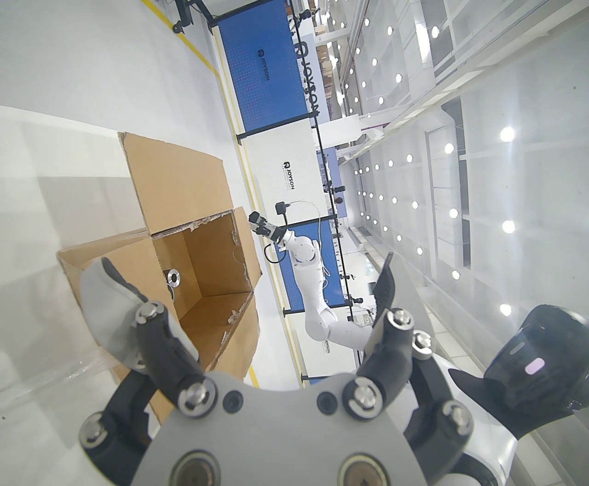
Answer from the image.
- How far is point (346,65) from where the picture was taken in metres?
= 6.7
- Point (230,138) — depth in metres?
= 2.8
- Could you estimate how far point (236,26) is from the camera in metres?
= 2.7
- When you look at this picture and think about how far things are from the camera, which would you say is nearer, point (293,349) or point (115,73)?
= point (115,73)
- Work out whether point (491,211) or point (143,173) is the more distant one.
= point (491,211)
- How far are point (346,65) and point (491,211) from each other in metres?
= 6.0
